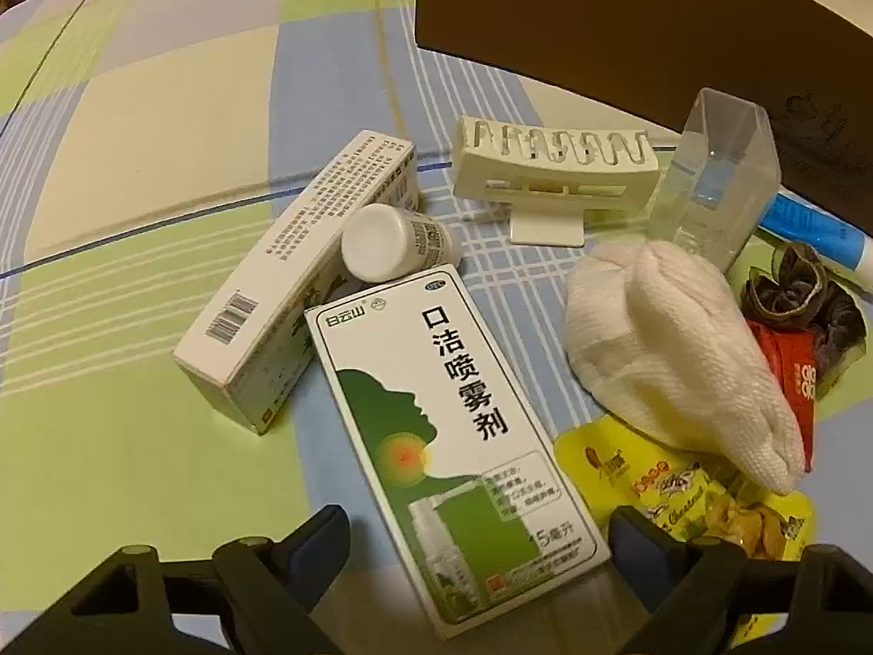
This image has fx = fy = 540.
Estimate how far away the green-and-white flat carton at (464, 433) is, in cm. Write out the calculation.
Actual size: about 4.5 cm
Edge pixels: (367, 482), (527, 402)
Size in pixels = sqrt((527 - 367)^2 + (482 - 402)^2) = 179 px
Depth = focal length * actual size / size in pixels = 540 * 4.5 / 179 = 13.6 cm
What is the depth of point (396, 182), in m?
0.172
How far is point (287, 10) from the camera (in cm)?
25.3
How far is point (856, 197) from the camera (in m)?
0.218
